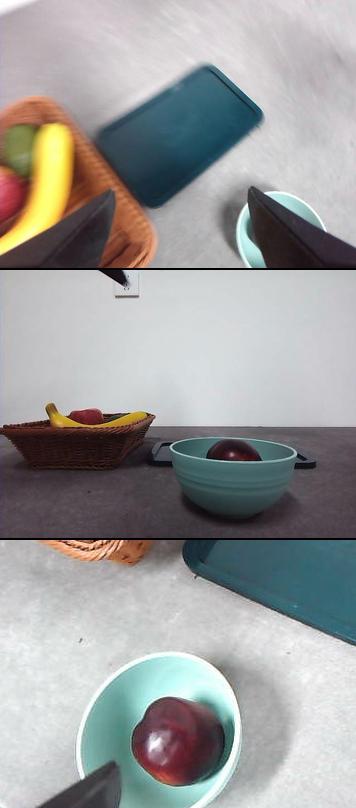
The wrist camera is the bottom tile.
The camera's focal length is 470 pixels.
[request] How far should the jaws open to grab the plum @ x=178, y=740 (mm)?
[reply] 62 millimeters
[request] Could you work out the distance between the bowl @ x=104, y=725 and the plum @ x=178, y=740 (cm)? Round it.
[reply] 7 centimeters
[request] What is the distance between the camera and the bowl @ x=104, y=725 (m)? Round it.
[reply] 0.34 meters
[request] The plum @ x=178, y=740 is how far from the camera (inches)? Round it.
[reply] 12 inches
